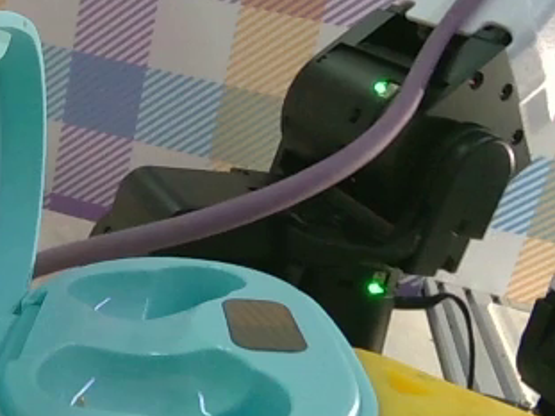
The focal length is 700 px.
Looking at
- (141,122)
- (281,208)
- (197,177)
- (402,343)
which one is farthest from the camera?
(141,122)

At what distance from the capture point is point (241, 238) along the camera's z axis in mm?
235

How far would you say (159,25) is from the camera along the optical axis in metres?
0.745

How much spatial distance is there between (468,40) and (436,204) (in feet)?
0.200

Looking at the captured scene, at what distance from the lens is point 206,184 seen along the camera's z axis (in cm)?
24.8

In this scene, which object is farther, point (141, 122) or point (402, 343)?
point (141, 122)

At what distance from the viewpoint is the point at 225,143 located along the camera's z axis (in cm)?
78.6

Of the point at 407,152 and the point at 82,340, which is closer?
the point at 82,340

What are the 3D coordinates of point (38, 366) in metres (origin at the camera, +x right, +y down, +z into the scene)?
(-0.023, 0.015, 0.066)

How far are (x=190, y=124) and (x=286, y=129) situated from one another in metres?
0.508

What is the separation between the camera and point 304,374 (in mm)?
73

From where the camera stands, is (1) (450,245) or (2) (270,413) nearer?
(2) (270,413)

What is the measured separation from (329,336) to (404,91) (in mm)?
174

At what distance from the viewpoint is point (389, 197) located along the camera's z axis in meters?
0.251

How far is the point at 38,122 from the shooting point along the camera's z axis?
9.5cm

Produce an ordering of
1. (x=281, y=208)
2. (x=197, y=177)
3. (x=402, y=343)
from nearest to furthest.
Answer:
1. (x=281, y=208)
2. (x=197, y=177)
3. (x=402, y=343)

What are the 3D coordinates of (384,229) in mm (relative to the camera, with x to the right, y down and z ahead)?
(37, 7, 256)

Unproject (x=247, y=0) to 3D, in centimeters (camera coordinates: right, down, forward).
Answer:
(-3.2, -22.0, 73.1)

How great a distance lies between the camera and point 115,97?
775 mm

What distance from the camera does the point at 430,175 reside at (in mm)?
248

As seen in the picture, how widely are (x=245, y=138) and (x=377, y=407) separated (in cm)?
71.7

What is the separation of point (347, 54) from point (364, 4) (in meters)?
0.474

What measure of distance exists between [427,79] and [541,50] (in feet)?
0.149
